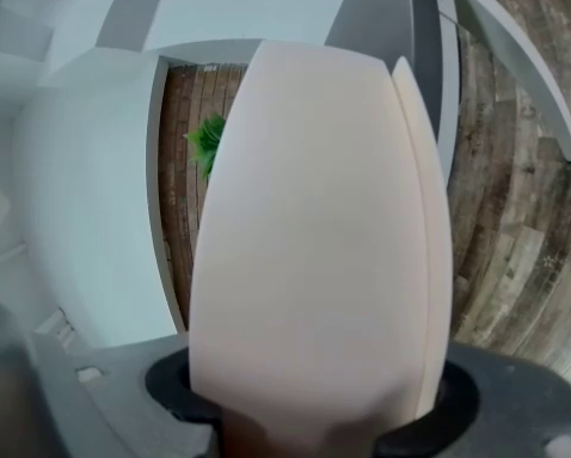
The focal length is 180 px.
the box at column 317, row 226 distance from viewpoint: 2.4 inches
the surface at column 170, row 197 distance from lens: 34.8 inches
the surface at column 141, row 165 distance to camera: 27.7 inches
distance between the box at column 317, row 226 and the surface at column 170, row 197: 41.1 inches
